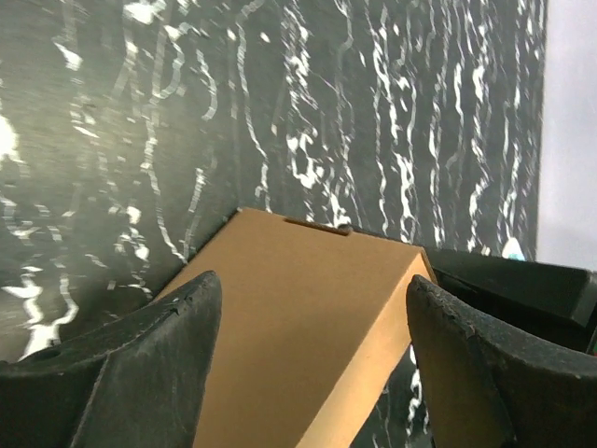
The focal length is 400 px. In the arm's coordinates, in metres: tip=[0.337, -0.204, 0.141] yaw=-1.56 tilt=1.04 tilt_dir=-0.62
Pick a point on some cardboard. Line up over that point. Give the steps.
Cardboard: at (312, 340)
Where the gripper would land: (163, 241)
Gap right in the image ~ 0.009 m
Gap up in the image ~ -0.030 m
Image right, in the arm's axes = (cos(yaw), sin(yaw)) = (cos(-1.56), sin(-1.56)) = (0.011, -1.000)
Image up, in the arm's axes = (-sin(yaw), cos(yaw)) = (1.000, 0.011)
Move = gap right * image right + gap up * image up = 0.009 * (0.011, -1.000) + (-0.030) * (1.000, 0.011) = (-0.030, -0.009) m
New position = tip + move = (0.337, -0.204) + (-0.030, -0.009) = (0.307, -0.213) m
Length of the move = sqrt((-0.030)**2 + (-0.009)**2) = 0.031 m
Already lined up (within 0.02 m)? 0.031 >= 0.02, so no
